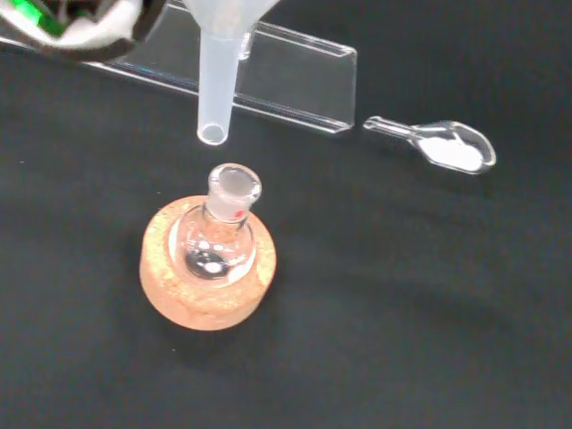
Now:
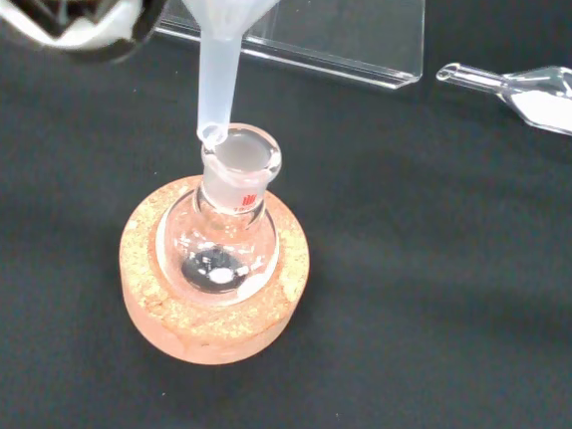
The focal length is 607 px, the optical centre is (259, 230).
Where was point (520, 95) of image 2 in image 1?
[424, 141]
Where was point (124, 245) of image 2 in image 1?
[146, 244]
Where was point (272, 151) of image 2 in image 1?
[255, 183]
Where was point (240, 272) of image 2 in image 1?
[228, 264]
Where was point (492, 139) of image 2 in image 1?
[404, 173]
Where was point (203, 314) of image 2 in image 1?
[204, 292]
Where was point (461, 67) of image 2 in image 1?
[382, 119]
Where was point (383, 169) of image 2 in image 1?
[325, 194]
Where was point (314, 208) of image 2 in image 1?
[276, 222]
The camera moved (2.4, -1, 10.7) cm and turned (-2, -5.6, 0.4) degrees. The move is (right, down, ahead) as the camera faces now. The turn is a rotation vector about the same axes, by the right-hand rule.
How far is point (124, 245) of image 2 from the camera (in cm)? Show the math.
Same point in image 1: (146, 244)
Lens distortion: small
Corrected for the turn = (146, 244) rotated by (2, 5.6, -0.4) degrees = (207, 223)
Parallax in x = 207 − 124 = 83 px
Pixels from centre = 207 − 259 = -52 px
Depth = (focal length × move right − pixels from centre × move ahead) / parallax = (607 × 2.4 − (-52) × 10.7) / 83 = (1456.8 − (-556.4)) / 83 = 2013.2 / 83 = 24.3 cm
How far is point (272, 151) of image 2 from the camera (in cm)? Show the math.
Same point in image 1: (255, 183)
Lens distortion: small
Corrected for the turn = (255, 183) rotated by (2, 5.6, -0.4) degrees = (314, 161)
Parallax in x = 314 − 272 = 42 px
Pixels from centre = 314 − 259 = 55 px
Depth = (focal length × move right − pixels from centre × move ahead) / parallax = (607 × 2.4 − 55 × 10.7) / 42 = (1456.8 − 588.5) / 42 = 868.3 / 42 = 20.7 cm
